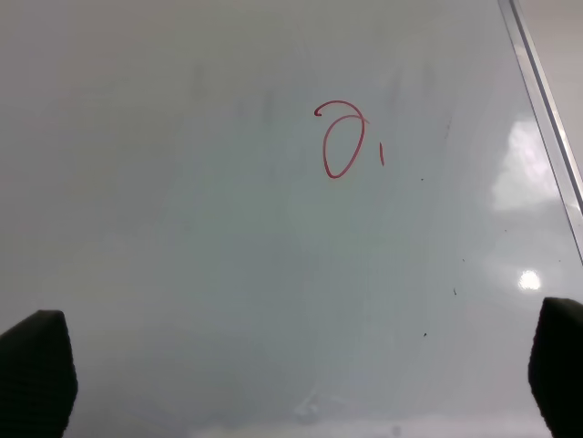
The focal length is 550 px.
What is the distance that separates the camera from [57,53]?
58.5 centimetres

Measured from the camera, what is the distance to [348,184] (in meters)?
0.431

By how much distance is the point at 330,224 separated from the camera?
41.1 centimetres

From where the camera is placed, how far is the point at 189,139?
485 millimetres

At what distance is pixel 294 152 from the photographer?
459mm

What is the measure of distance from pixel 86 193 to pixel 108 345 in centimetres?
14.5

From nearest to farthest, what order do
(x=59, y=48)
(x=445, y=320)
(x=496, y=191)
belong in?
(x=445, y=320) → (x=496, y=191) → (x=59, y=48)

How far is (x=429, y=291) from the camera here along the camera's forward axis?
368 mm

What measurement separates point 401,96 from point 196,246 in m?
0.221

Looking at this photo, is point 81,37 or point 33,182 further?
point 81,37

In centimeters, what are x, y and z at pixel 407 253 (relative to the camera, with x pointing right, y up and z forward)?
(8.3, -2.2, 38.8)

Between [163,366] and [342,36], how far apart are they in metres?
0.354

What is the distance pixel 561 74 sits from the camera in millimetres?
468

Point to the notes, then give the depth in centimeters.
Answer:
[339,142], 45.8 centimeters

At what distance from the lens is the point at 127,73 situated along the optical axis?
1.803ft

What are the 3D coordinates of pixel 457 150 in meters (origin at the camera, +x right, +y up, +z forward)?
(0.133, 0.057, 0.437)

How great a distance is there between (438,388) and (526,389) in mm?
49

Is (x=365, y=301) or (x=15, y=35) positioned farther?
(x=15, y=35)
